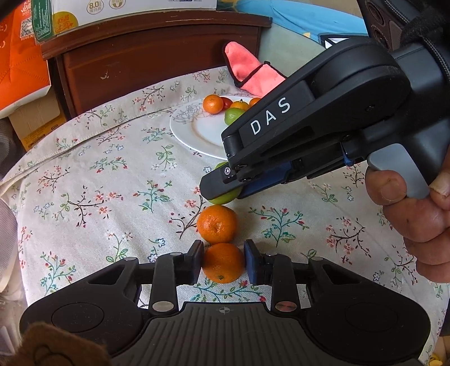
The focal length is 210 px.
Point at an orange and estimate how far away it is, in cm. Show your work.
Pixel: (224, 262)
Endpoints: (223, 242), (223, 283)
Size in the image = 283 - 242 = 41 px
Physical size ~ 2.8 cm
Distance from the camera = focal length * physical size / size in the image = 210 * 2.8 / 41 = 14.3 cm
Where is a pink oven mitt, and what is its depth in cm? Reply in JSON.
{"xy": [253, 77], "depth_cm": 40.0}
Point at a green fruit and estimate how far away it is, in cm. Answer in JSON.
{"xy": [232, 113], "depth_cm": 27.6}
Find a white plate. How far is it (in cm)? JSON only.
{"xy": [197, 129], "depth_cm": 28.1}
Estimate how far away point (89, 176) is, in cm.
21.3
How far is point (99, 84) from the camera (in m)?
0.268
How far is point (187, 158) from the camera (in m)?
0.242
